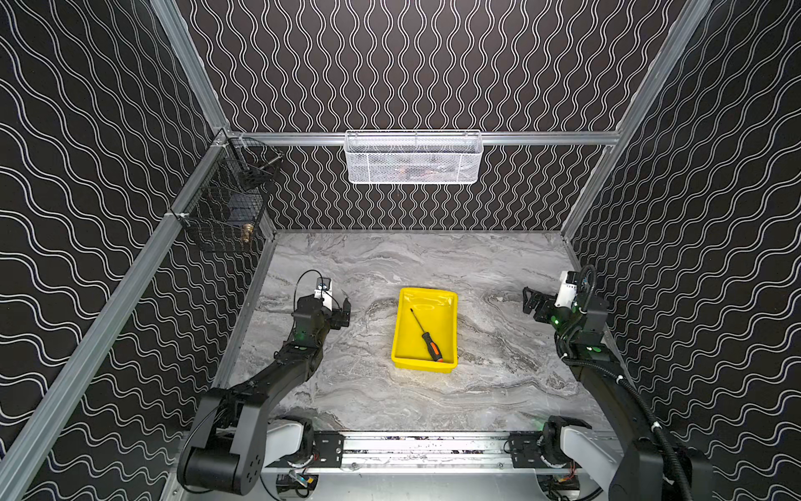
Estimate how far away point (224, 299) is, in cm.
96.6
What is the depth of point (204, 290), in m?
0.859
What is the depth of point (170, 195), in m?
0.737
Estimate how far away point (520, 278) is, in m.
1.091
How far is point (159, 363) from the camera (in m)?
0.703
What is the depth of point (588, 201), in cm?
111.6
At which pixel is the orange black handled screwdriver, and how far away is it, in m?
(434, 349), 0.893 m
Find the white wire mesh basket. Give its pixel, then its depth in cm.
(425, 157), 61.5 cm
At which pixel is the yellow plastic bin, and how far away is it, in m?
(437, 311), 1.007 m
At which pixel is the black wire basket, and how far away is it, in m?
(224, 212), 0.954 m
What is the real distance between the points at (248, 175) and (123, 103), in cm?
35.8
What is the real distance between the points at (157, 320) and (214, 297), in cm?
22.6
